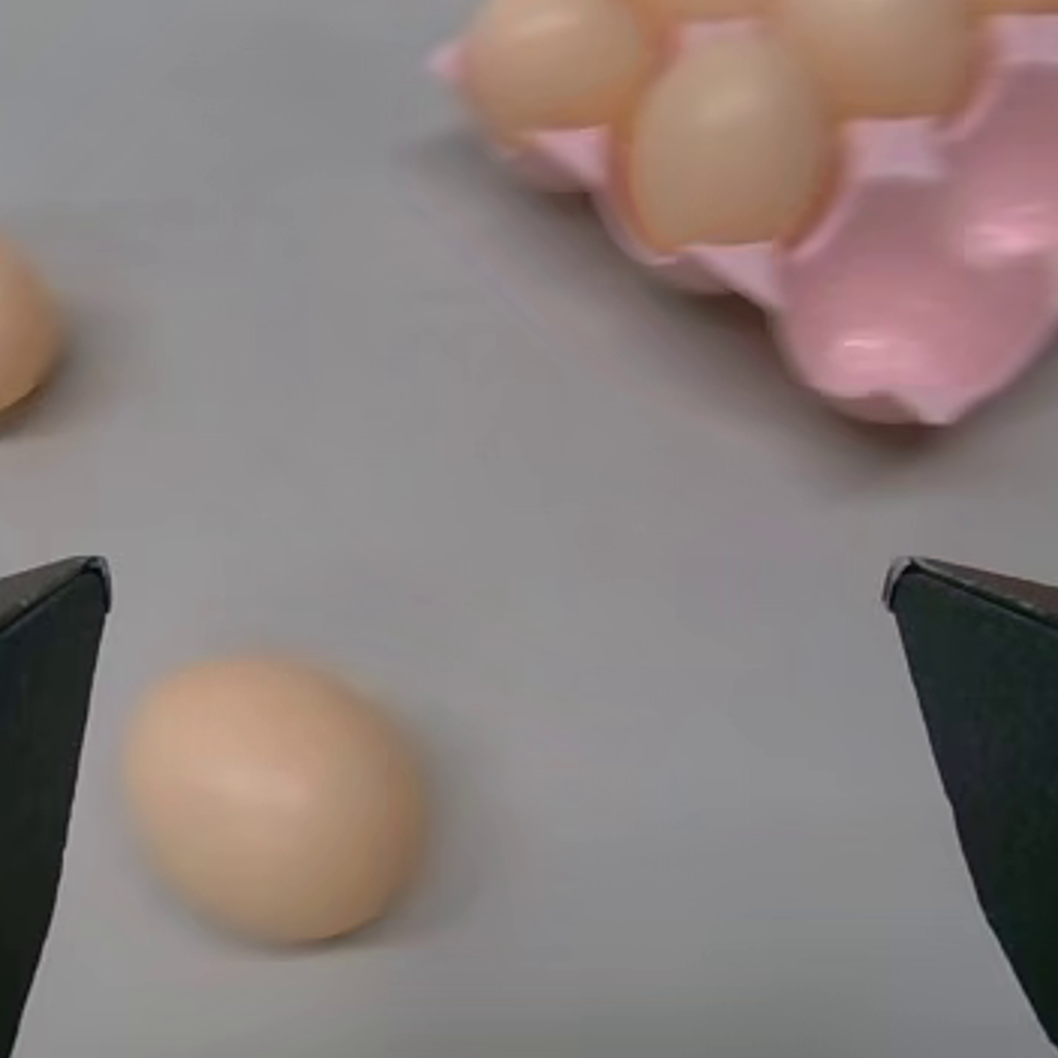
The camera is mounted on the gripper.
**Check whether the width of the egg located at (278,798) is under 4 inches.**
Yep.

